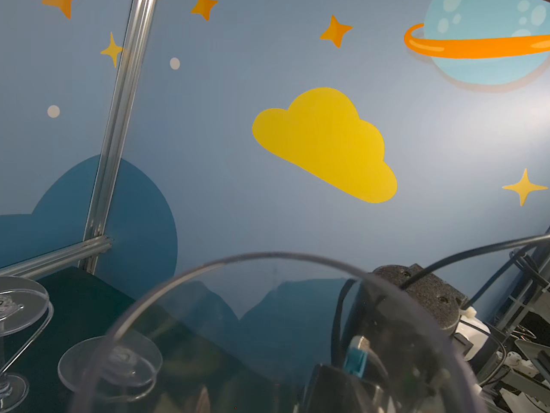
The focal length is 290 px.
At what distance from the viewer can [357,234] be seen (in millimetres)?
695

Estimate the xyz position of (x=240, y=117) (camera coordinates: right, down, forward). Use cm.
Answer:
(-8.4, -19.5, 70.6)

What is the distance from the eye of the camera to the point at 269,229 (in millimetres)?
735

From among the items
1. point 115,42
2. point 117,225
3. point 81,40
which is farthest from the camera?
point 117,225

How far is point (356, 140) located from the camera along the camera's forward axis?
2.180 ft

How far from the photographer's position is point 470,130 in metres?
0.62

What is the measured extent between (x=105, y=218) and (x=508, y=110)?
100.4cm

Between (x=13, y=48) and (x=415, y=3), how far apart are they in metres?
0.73

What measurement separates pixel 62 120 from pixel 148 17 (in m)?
0.29

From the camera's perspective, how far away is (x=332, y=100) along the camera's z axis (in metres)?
0.66

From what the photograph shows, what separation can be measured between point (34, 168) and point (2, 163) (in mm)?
63

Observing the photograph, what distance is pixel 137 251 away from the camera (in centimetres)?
82.0

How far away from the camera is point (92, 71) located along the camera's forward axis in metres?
0.64

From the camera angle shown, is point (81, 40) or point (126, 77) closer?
point (81, 40)

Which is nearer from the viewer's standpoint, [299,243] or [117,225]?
[299,243]

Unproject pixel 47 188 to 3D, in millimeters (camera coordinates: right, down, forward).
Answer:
(-514, -36, 649)

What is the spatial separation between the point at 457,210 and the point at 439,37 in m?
0.34

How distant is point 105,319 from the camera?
684 mm

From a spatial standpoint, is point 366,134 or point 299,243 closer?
point 366,134

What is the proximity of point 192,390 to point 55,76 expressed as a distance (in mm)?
661

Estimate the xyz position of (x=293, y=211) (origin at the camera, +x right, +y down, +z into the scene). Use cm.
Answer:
(4.5, 1.6, 71.7)

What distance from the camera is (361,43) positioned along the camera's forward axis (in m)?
0.63

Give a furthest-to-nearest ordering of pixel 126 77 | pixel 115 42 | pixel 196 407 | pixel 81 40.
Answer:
pixel 126 77 > pixel 115 42 > pixel 81 40 > pixel 196 407
